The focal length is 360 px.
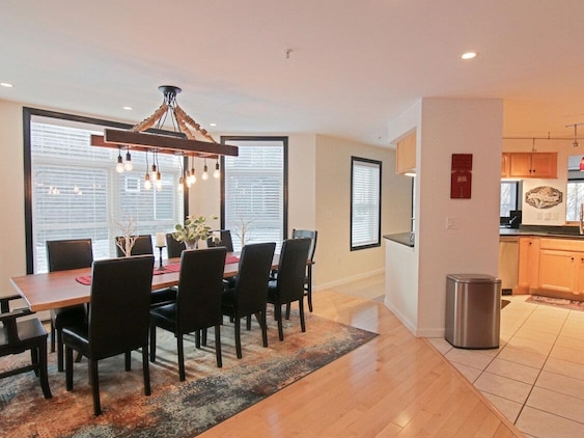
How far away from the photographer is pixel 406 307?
415 cm

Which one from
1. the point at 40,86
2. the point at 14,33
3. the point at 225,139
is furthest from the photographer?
the point at 225,139

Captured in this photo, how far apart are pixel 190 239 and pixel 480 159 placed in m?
3.03

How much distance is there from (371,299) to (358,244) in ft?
5.19

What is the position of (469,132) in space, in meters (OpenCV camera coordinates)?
(1.79, -0.87, 3.70)

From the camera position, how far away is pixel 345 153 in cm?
620

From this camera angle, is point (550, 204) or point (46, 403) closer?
point (46, 403)

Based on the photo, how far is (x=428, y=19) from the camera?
210 centimetres

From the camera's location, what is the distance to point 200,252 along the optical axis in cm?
280

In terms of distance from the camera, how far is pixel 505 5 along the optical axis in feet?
6.42

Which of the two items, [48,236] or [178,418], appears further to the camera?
[48,236]

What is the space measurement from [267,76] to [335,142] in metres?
3.03

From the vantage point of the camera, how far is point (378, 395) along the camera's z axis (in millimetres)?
2595

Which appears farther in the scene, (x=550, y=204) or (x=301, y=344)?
(x=550, y=204)

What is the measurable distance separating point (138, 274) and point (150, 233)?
9.50 ft

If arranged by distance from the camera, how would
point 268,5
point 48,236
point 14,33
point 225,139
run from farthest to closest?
point 225,139
point 48,236
point 14,33
point 268,5

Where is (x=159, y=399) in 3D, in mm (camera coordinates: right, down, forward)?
(-945, 1283, 2543)

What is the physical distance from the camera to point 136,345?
8.39 ft

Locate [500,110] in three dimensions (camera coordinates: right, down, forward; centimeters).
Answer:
(209, -109, 368)

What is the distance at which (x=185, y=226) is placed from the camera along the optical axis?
3760 mm

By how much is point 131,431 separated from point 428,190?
324cm

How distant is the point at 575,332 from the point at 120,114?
5.81m

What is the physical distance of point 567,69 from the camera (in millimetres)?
2820
